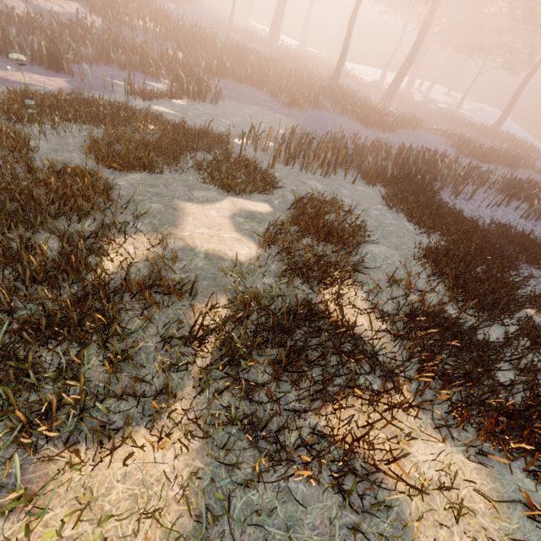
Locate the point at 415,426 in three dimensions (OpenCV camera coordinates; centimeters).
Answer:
(205, 221, 383)

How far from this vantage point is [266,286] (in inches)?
205

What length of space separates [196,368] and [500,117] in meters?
62.9

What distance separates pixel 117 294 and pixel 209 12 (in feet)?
162

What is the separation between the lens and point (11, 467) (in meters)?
2.53

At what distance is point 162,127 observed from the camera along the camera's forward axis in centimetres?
1028

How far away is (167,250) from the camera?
5309mm

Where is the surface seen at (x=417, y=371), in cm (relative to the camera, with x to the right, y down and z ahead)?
(244, 168, 449)

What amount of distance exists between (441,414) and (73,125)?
39.9 ft

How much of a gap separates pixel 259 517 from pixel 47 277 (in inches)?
157

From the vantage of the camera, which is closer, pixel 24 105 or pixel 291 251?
pixel 291 251

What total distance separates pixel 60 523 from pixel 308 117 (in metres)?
23.8

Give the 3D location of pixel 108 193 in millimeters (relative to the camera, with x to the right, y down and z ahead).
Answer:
(-3520, -1664, 5883)

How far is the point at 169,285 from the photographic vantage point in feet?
14.7

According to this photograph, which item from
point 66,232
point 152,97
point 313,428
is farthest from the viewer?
point 152,97

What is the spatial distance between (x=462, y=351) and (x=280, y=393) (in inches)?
140

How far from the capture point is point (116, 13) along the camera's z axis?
21016mm

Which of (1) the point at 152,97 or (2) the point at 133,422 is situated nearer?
(2) the point at 133,422

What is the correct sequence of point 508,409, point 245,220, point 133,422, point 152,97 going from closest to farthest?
1. point 133,422
2. point 508,409
3. point 245,220
4. point 152,97

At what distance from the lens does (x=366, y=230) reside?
7664mm

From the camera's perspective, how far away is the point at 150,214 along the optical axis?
6.06m

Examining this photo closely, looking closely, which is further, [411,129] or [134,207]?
[411,129]

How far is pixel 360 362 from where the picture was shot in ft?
14.5
